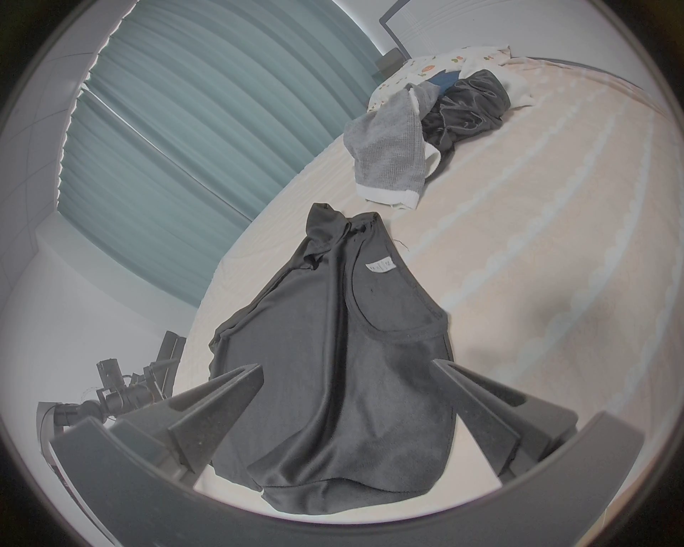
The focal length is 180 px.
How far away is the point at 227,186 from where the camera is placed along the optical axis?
1.313 metres

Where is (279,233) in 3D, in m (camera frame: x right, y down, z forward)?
(-0.204, -0.133, 0.587)

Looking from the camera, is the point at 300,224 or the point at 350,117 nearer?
the point at 300,224

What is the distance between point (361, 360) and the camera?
0.576 feet

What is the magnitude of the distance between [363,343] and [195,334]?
3.294ft

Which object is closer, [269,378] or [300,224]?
[269,378]

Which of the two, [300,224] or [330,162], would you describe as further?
[330,162]

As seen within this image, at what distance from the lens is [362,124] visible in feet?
0.919

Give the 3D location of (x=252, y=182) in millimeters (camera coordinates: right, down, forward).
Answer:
(-728, -752, 1344)

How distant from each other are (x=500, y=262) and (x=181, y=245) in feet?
7.602

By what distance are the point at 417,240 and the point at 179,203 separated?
1.972m

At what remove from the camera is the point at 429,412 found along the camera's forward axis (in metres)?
0.112

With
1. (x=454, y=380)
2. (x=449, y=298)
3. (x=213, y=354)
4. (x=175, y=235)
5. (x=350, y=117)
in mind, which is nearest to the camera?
(x=454, y=380)

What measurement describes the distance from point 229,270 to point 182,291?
1.830m

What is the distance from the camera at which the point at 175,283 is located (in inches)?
72.31

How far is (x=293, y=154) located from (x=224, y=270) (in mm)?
1000

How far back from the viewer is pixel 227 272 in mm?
905

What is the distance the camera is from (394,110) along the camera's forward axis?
213 millimetres

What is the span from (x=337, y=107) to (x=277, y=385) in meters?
1.620

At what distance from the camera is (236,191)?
1358 mm

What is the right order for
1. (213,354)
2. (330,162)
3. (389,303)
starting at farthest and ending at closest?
(330,162) > (213,354) > (389,303)

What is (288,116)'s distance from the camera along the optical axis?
1.064 m

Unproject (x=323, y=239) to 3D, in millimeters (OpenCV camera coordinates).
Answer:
(-28, -56, 301)
